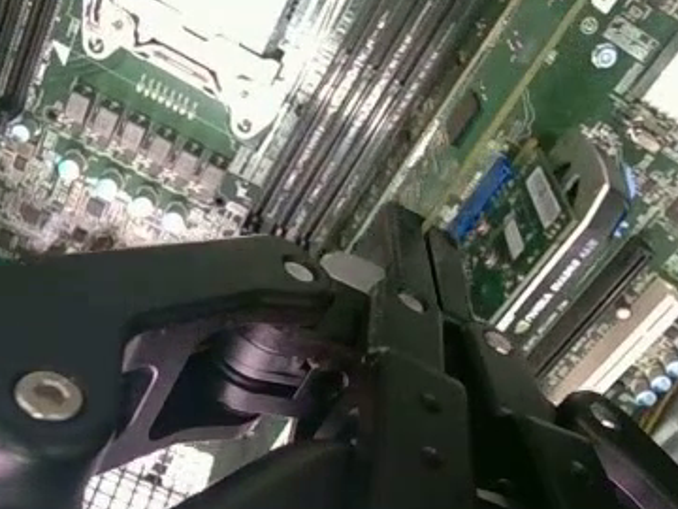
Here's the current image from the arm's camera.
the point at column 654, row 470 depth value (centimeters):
11.1
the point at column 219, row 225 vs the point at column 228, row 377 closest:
point at column 228, row 377
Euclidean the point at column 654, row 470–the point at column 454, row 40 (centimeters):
17.1
